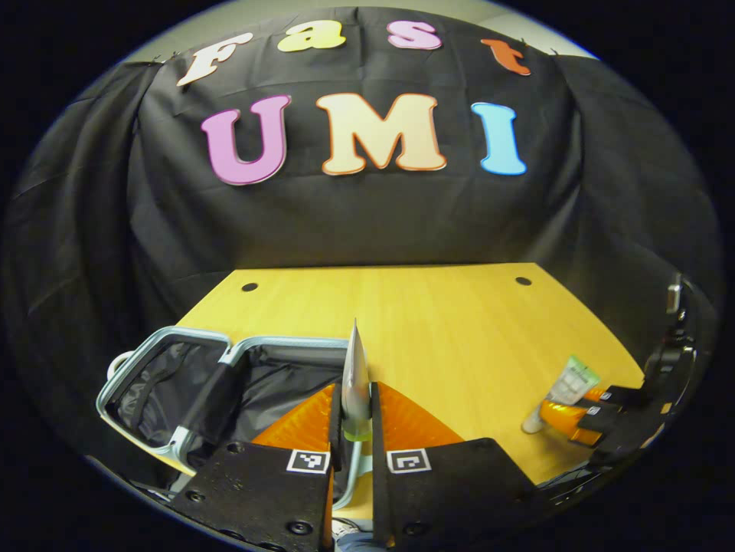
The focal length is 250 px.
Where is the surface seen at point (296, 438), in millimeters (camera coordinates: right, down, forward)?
(-28, 74, 75)

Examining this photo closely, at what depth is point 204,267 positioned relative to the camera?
0.773 meters

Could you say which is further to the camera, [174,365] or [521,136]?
[521,136]

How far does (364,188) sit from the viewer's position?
2.055 feet

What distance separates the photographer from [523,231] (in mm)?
673

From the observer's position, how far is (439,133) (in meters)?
0.547

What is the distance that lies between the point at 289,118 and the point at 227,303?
0.611m

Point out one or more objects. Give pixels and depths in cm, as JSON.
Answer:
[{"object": "wooden table", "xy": [451, 322], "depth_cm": 51.3}, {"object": "open pale-blue suitcase", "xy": [175, 337], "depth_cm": 37.9}, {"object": "green cap", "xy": [355, 376], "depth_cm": 11.1}]

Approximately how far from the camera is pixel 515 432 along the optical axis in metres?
0.246

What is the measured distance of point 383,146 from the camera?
0.564m

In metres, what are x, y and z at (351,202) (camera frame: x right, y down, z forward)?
(-0.042, -0.232, 0.648)

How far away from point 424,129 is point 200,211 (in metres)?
0.750

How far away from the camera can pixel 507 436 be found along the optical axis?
0.240m

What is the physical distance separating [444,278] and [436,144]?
1.420ft

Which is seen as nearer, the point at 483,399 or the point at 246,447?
the point at 246,447

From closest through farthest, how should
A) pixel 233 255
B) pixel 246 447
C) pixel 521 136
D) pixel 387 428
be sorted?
pixel 246 447
pixel 387 428
pixel 521 136
pixel 233 255

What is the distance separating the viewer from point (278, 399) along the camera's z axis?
0.307 meters

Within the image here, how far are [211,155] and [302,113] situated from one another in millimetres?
315
